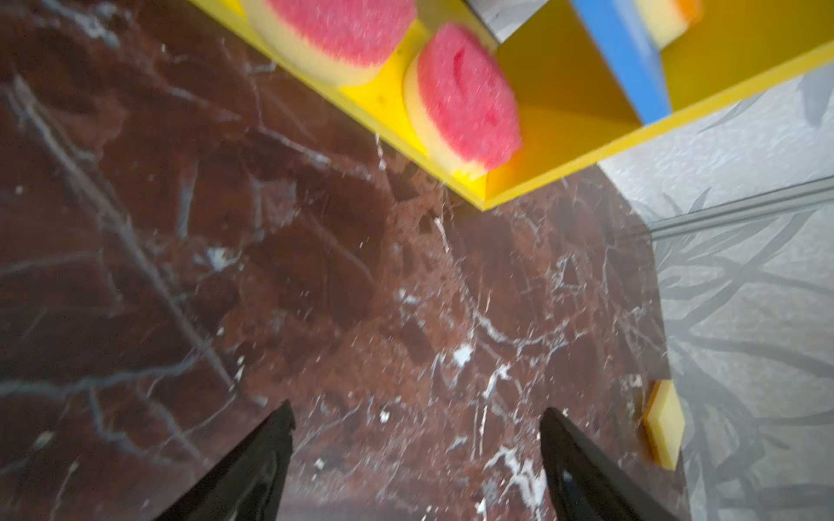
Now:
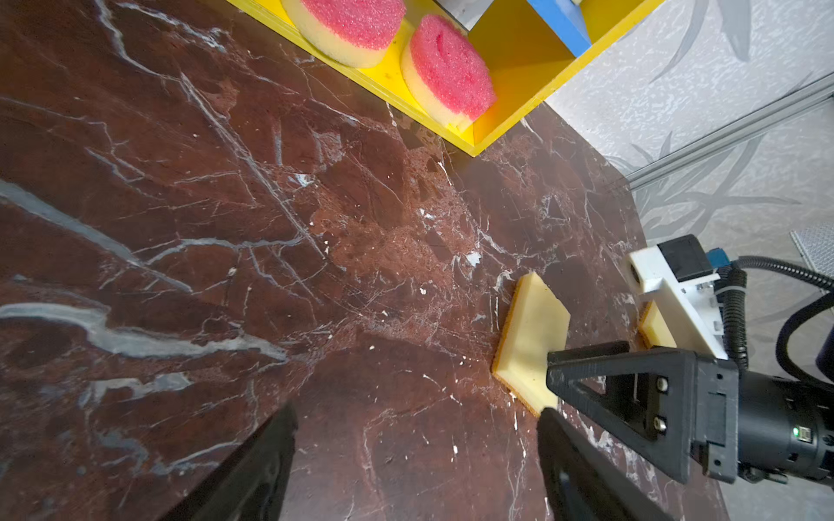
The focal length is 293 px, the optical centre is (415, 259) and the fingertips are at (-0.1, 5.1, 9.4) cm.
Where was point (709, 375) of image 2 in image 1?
out of view
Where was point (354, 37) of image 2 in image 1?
[331, 46]
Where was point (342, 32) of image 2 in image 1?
[314, 38]
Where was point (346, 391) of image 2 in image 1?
out of view
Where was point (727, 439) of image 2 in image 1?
out of view
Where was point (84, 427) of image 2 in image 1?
out of view
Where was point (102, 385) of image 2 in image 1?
out of view
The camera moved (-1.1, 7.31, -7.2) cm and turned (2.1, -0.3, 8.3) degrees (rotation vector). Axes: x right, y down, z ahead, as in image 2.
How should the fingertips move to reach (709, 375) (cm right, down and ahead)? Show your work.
Match in image 1: out of view, so can't triangulate
Depth by eye ≈ 17.2 cm
Right of the camera ≈ 17.3 cm
Down from the camera ≈ 6.4 cm
Offset = (right, down, depth) − fingertips = (17.3, 6.4, 17.2) − (-0.1, 5.1, 9.4) = (17.4, 1.3, 7.8) cm
If I closed now, would that point be between the fingertips? no
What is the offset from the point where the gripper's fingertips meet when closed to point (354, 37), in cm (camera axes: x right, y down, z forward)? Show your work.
Match in image 1: (331, 46)
Lens distortion: small
Corrected for the turn = (331, 46) rotated by (-2.1, 0.3, -8.3) degrees = (306, 76)
Shift in x = 306 − 354 = -48 px
Pixels from centre = 306 − 415 = -109 px
Depth = (focal length × move right − pixels from centre × move ahead) / shift = (293 × (-1.1) − (-109) × (-7.2)) / (-48) = (-322.3 − 784.8) / (-48) = -1107.1 / (-48) = 23.1 cm
Right of the camera ≈ -4.8 cm
Down from the camera ≈ -16.5 cm
Offset = (right, down, depth) − fingertips = (-4.8, -16.5, 23.1) − (-0.1, 5.1, 9.4) = (-4.7, -21.6, 13.7) cm
If I closed now, would that point be between the fingertips? no
